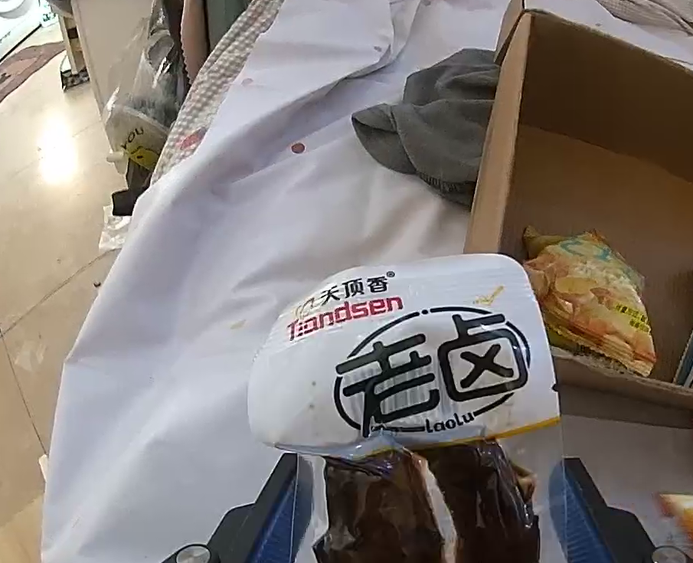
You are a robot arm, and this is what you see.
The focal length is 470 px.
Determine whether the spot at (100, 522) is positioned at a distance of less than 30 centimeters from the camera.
yes
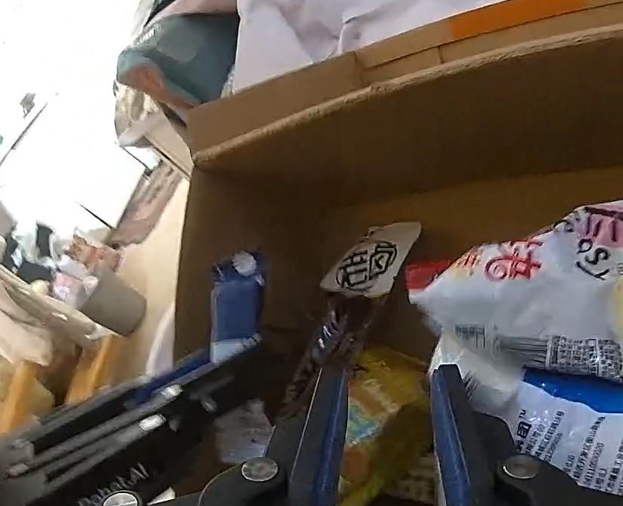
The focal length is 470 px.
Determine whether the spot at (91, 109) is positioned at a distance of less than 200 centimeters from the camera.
no
